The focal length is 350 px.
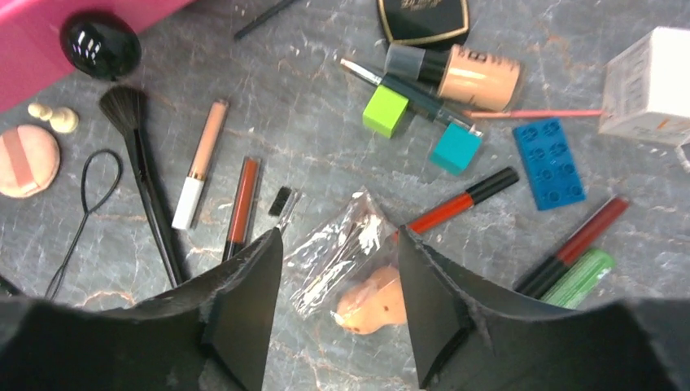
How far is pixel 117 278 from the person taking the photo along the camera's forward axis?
27.7cm

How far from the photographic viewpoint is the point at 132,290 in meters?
0.274

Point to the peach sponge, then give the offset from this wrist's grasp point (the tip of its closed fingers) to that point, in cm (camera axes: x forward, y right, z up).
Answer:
(370, 305), offset (7.6, 1.9, -5.3)

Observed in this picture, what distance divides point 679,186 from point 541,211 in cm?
9.9

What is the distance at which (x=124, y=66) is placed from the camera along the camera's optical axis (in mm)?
159

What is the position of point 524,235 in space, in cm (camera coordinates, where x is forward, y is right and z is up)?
(25.7, 13.3, -2.8)

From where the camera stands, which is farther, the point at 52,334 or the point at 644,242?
the point at 644,242

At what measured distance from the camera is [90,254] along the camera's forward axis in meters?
0.281

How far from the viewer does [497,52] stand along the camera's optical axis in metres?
0.274

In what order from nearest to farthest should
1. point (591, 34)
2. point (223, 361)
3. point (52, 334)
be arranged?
1. point (52, 334)
2. point (223, 361)
3. point (591, 34)

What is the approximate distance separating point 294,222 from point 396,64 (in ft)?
0.457

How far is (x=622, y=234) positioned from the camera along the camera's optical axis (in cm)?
25.2

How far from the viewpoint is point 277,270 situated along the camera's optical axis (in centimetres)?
13.6

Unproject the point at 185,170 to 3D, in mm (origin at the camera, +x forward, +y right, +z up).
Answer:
(283, -127, 21)

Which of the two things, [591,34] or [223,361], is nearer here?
[223,361]

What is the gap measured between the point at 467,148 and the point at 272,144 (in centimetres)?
14.6

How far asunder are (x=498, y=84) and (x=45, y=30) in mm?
250

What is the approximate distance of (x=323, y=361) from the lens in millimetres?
257
